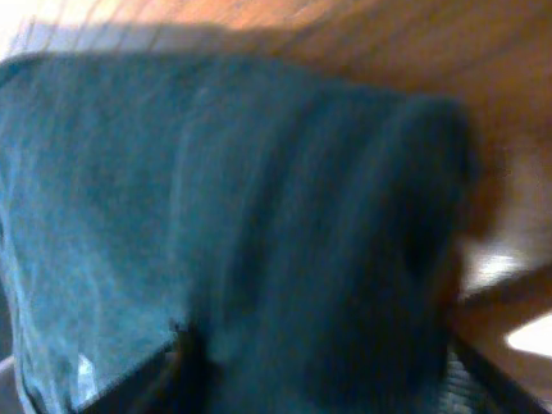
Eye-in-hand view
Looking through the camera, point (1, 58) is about 0.180 m away.
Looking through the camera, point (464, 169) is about 0.071 m away.
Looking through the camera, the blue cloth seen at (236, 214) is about 0.084 m away.
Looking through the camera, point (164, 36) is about 0.113 m away.
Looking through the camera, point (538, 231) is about 0.068 m away.
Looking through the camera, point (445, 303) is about 0.083 m away.
